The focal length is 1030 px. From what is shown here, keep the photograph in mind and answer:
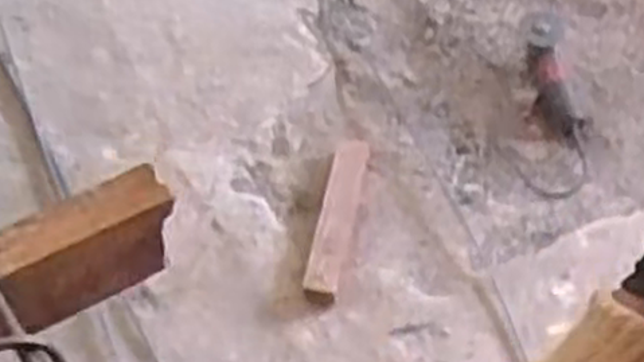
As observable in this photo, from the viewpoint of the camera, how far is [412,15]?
228.0 centimetres

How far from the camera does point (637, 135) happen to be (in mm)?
2026

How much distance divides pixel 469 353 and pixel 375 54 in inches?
30.96

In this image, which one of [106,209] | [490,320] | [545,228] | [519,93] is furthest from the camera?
[519,93]

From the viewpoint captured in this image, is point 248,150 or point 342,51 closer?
point 248,150

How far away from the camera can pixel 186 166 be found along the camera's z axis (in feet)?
6.37

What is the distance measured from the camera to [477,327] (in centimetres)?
169.3

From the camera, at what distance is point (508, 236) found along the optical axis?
1.88m

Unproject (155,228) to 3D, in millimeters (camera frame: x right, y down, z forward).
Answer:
(-101, 29, 648)

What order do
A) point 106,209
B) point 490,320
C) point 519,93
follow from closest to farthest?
point 106,209 < point 490,320 < point 519,93

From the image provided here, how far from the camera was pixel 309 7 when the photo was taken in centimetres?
226.2

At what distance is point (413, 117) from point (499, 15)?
38.9 cm

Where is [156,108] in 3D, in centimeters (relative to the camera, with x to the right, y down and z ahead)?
(-31.5, -13.9, 205.1)

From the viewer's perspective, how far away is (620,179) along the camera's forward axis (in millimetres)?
1940

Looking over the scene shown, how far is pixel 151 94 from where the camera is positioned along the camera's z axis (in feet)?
6.81

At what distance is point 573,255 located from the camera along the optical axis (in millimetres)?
1809

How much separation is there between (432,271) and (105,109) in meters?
0.73

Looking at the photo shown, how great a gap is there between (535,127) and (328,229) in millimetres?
516

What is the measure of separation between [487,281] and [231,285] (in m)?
0.44

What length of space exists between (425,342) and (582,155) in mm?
573

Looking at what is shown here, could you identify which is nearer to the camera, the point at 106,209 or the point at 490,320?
the point at 106,209

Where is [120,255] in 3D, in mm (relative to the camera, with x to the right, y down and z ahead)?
(-121, 45, 642)
